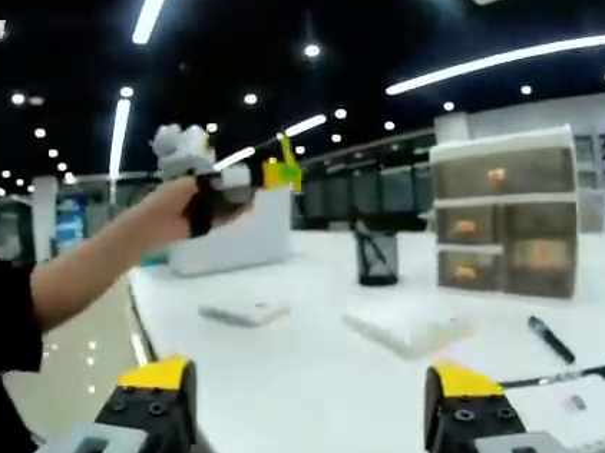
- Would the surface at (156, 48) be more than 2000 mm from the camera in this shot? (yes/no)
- Yes.
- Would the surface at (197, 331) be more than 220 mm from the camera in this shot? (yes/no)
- Yes.
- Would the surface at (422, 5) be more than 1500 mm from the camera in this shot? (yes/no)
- Yes.
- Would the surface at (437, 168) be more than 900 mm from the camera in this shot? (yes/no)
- No.
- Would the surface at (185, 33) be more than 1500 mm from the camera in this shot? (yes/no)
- Yes.
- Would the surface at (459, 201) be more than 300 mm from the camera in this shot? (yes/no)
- Yes.
